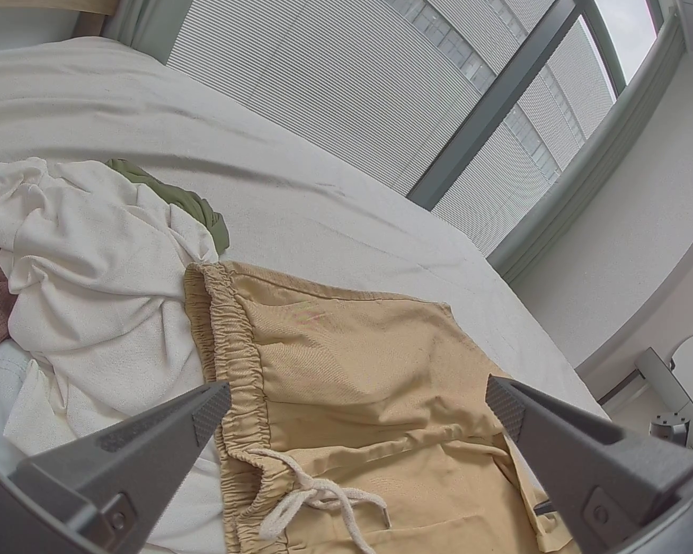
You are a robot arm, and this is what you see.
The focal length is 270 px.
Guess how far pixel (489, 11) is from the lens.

85 centimeters

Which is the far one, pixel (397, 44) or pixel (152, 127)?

Pixel (397, 44)

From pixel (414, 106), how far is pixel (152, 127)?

115 centimeters

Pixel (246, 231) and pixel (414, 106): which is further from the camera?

Pixel (414, 106)

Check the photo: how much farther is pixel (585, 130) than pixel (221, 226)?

98 centimeters

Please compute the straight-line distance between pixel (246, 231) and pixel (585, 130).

211 centimeters

